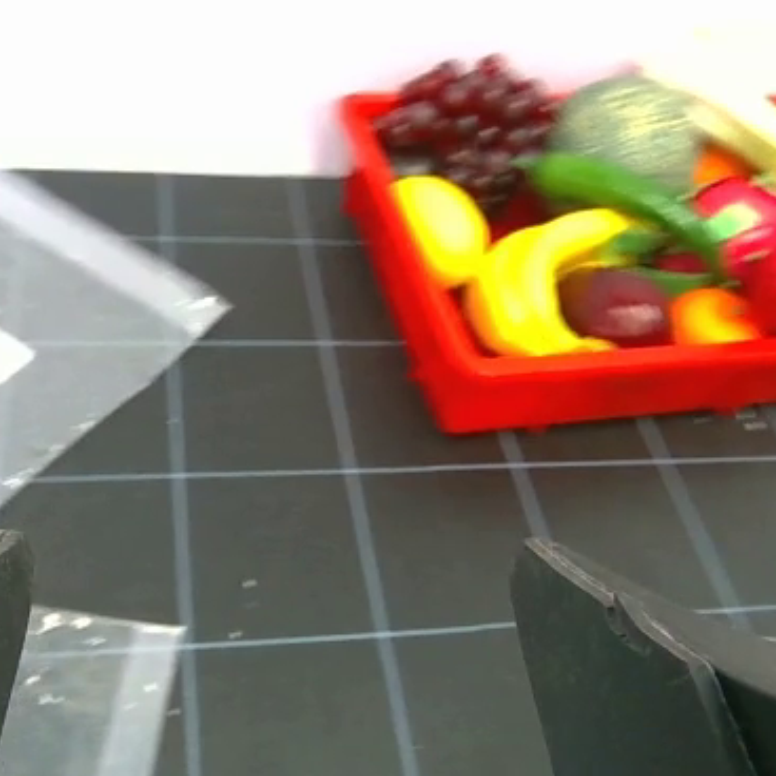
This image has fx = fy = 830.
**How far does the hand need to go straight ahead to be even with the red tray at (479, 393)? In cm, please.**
around 26.0 cm

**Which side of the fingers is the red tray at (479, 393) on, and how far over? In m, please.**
right by 0.116 m

